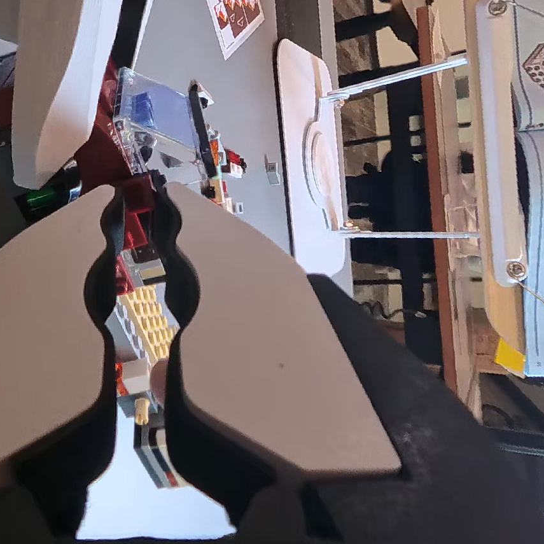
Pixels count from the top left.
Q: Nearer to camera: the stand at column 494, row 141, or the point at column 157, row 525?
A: the point at column 157, row 525
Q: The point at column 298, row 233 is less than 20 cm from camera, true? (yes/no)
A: no
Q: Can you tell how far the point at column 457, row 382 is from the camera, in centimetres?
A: 169.2 cm
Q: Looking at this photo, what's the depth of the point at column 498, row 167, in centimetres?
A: 42.2 cm
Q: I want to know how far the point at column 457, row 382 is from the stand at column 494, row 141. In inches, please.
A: 54.1 in
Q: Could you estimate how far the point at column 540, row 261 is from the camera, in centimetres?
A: 42.9 cm
